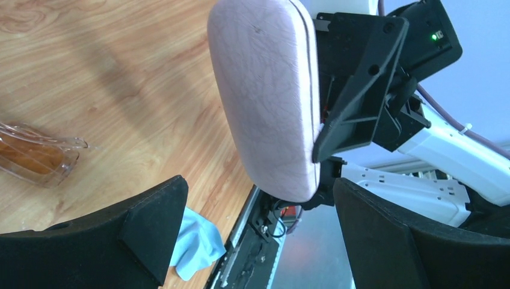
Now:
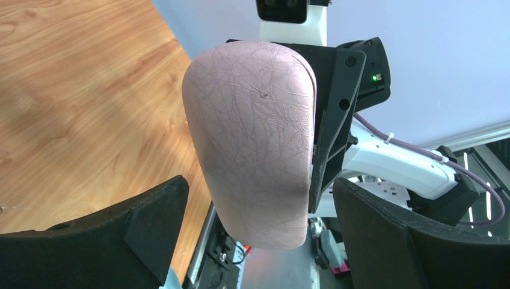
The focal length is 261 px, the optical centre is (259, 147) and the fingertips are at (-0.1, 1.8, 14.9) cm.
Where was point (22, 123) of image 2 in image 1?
[105, 80]
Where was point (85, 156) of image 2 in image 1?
[151, 115]
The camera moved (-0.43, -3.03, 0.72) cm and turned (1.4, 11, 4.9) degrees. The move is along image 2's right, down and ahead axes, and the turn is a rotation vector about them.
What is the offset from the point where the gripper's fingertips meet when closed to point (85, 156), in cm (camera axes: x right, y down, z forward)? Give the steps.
Match in image 1: (151, 115)
Lens distortion: small
Corrected for the turn = (151, 115) rotated by (-1.4, -11, -4.9) degrees = (84, 131)
Shift in y = 131 - 156 = -25 px
Pixels from centre = 131 - 147 = -16 px
Depth = (focal length · move down - pixels from centre · move ahead) / shift = (261 · (-3.03) - (-16) · 0.72) / (-25) = (-790.83 - (-11.52)) / (-25) = -779.31 / (-25) = 31.2 cm
Right of the camera ≈ -21.1 cm
Down from the camera ≈ 1.2 cm
From the fingertips = (right, down, depth) - fingertips = (-21.1, 1.2, 31.2) - (-0.1, 1.8, 14.9) = (-21.0, -0.6, 16.3) cm
Between the fingers? no
